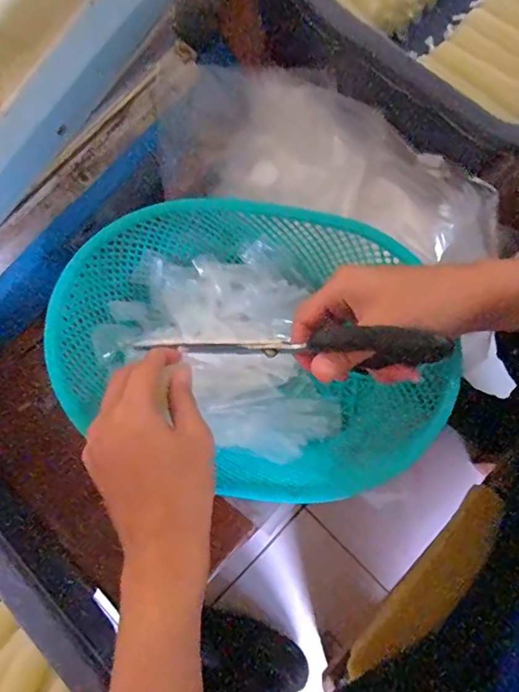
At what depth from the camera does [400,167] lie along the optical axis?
17.52 inches

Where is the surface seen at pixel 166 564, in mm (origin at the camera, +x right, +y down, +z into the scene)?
(-54, 128, 286)

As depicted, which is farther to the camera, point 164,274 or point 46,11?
point 46,11

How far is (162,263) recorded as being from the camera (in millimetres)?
433

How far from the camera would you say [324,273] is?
1.458 feet

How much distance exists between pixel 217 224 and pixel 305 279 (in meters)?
0.095

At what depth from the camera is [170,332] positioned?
1.453 feet

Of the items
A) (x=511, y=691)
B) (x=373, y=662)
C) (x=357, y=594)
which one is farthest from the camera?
(x=357, y=594)

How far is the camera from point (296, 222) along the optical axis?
0.414 m

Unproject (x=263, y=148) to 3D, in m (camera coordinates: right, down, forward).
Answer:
(0.004, -0.185, 0.457)

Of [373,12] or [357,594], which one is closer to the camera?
[373,12]

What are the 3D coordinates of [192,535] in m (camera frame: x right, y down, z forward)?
(-0.040, 0.114, 0.293)

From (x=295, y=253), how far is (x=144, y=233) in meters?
0.132

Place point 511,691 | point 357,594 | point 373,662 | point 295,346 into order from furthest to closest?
point 357,594
point 373,662
point 511,691
point 295,346

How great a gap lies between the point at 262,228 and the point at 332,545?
502 mm

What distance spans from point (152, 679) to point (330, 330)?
23.3 cm

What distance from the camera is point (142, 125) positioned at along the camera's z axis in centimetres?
45.2

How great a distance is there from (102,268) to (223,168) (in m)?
0.158

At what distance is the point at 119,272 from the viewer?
420 millimetres

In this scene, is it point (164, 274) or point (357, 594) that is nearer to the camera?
point (164, 274)

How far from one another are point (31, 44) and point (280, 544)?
689 millimetres

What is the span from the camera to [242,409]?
1.417 ft

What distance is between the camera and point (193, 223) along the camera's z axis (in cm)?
42.2
